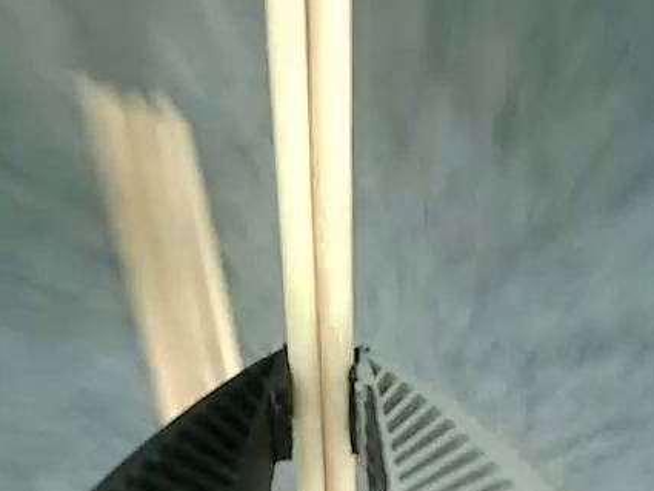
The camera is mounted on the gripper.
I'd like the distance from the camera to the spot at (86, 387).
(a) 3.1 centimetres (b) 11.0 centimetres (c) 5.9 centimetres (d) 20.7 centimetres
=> d
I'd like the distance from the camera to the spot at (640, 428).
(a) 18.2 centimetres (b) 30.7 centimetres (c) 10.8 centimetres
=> a
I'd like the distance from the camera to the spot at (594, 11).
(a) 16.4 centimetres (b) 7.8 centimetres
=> a
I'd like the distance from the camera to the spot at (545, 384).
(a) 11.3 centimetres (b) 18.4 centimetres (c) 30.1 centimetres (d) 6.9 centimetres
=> b
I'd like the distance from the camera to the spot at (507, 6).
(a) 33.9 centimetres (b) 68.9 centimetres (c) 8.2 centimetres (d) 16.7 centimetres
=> d
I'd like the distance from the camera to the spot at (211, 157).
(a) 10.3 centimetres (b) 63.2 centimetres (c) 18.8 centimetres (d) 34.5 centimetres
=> c
